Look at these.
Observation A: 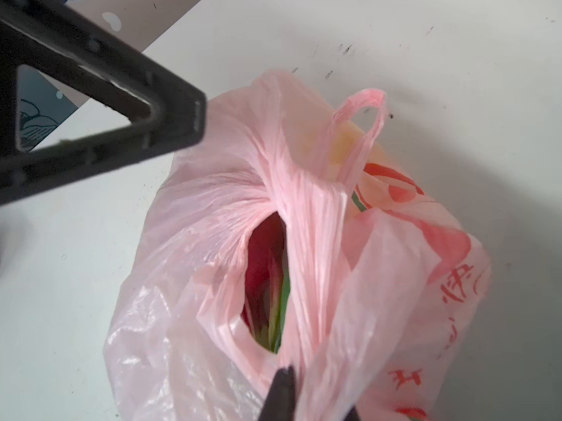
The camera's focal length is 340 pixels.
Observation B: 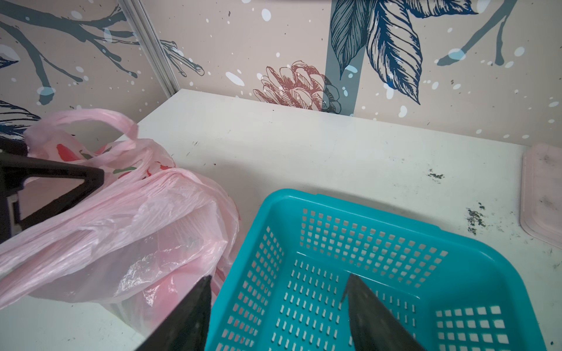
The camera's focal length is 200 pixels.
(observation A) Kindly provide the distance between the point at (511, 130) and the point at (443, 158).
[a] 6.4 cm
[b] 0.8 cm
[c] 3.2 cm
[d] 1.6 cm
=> a
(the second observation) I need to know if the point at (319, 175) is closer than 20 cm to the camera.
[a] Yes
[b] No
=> b
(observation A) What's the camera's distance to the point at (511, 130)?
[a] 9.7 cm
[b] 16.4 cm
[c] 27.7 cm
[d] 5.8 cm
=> c
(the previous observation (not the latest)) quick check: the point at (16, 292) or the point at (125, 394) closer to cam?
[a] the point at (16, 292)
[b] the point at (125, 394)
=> b
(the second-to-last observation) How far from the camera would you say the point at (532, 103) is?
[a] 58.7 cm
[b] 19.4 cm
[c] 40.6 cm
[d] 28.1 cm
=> d
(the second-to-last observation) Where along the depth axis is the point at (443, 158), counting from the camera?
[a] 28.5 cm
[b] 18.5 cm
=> a
